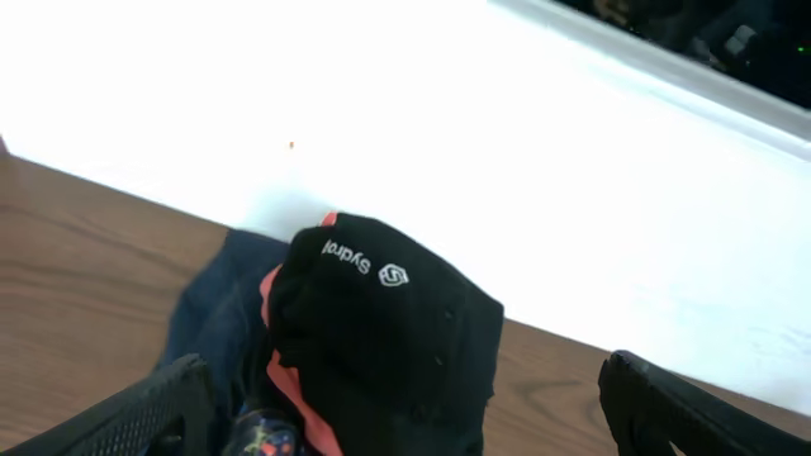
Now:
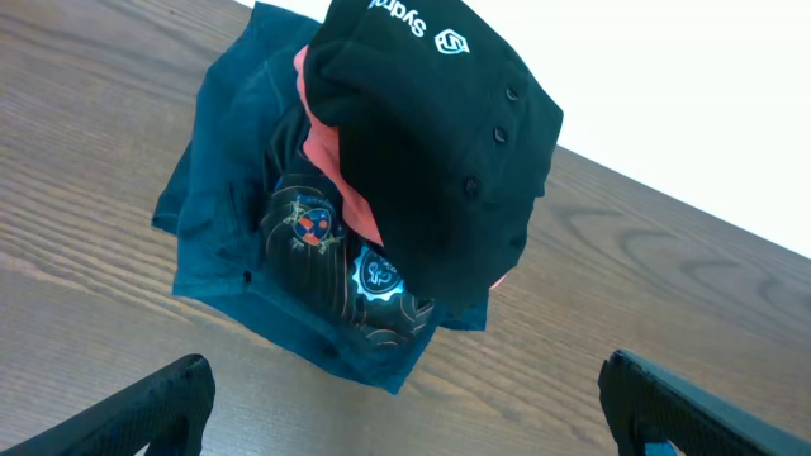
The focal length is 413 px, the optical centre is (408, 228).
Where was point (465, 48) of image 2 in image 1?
[405, 279]
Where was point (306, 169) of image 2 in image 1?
[269, 392]
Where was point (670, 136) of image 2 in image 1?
[605, 308]
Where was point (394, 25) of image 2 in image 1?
[343, 268]
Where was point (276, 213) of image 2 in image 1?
[239, 441]
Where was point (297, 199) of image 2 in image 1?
[260, 423]
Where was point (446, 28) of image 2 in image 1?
[388, 263]
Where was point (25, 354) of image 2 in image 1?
out of view
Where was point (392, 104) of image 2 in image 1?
[344, 338]
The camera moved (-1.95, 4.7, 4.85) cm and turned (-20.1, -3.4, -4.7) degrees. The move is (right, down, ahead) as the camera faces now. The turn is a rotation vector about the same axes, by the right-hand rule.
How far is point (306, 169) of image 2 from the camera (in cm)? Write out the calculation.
Match in image 1: (269, 392)
Lens distortion: small
With the camera's turn undone = (269, 392) rotated by (20.1, 3.4, 4.7) degrees = (298, 228)
Parallax in y = 228 − 169 = 59 px
Pixels from centre = 228 − 228 = 0 px
Depth = (focal length × move down − pixels from centre × move ahead) / parallax = (413 × 4.7 − 0 × 4.85) / 59 = (1941.1 − 0) / 59 = 1941.1 / 59 = 32.9 cm
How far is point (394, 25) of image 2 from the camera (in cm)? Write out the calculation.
Match in image 1: (343, 268)
Lens distortion: small
With the camera's turn undone = (343, 268) rotated by (20.1, 3.4, 4.7) degrees = (370, 116)
Parallax in y = 116 − 25 = 91 px
Pixels from centre = 116 − 228 = -112 px
Depth = (focal length × move down − pixels from centre × move ahead) / parallax = (413 × 4.7 − (-112) × 4.85) / 91 = (1941.1 − (-543.2)) / 91 = 2484.3 / 91 = 27.3 cm
